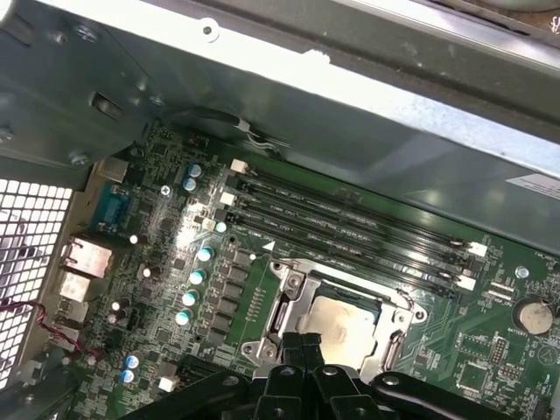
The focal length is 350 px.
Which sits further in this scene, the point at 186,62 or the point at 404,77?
the point at 186,62

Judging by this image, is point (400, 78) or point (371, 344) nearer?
point (400, 78)

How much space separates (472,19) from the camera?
0.241m

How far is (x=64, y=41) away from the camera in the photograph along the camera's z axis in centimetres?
10.4

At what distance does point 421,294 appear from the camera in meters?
0.216

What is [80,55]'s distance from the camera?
112 mm

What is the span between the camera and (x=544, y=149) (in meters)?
0.069

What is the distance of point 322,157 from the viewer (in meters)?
0.188

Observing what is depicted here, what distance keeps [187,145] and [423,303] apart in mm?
178

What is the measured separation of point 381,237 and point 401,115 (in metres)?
0.155

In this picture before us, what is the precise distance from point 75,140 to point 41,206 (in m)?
0.047

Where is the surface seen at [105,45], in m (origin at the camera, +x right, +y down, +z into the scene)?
(-0.057, -0.056, 0.114)

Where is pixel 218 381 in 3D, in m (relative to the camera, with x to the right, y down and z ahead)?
(-0.018, 0.051, 0.105)

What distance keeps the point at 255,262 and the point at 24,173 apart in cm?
12.7

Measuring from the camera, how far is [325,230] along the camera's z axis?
8.51 inches

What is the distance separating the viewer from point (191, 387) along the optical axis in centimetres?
10.2

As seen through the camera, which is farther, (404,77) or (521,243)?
(521,243)
